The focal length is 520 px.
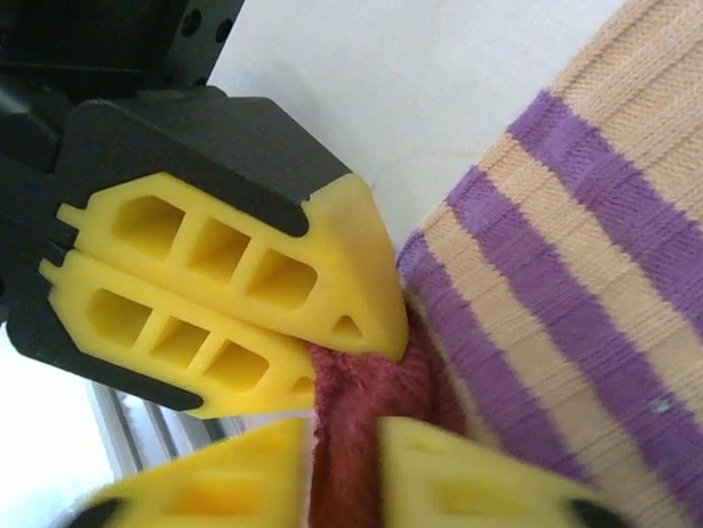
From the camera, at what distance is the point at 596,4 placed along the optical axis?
109mm

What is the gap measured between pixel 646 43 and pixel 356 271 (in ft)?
0.232

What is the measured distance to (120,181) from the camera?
0.080 meters

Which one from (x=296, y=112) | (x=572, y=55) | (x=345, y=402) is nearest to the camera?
(x=345, y=402)

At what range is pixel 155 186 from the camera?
8.0 cm

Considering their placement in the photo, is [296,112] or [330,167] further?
[296,112]

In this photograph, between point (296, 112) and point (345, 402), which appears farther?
point (296, 112)

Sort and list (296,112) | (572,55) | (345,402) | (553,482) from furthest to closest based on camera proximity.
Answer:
(296,112) → (572,55) → (345,402) → (553,482)

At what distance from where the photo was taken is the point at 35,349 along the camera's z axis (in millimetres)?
97

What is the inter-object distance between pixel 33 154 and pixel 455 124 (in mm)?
94

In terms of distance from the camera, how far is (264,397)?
0.103m

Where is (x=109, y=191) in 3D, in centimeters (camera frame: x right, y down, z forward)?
(-3.8, -1.1, 8.1)

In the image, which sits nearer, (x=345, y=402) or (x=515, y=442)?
(x=345, y=402)

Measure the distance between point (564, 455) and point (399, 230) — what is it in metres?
0.067

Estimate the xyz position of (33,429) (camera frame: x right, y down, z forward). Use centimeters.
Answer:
(-20.5, 10.6, 33.0)

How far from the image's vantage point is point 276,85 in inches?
7.01

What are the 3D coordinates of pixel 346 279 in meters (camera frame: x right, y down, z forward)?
(-0.001, 0.003, 0.090)

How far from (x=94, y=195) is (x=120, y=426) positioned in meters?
0.202

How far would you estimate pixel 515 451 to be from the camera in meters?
0.115

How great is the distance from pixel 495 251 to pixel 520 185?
0.016 m

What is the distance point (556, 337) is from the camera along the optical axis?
108 millimetres

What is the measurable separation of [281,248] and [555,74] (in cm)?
7.4

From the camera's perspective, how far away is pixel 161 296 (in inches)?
3.57
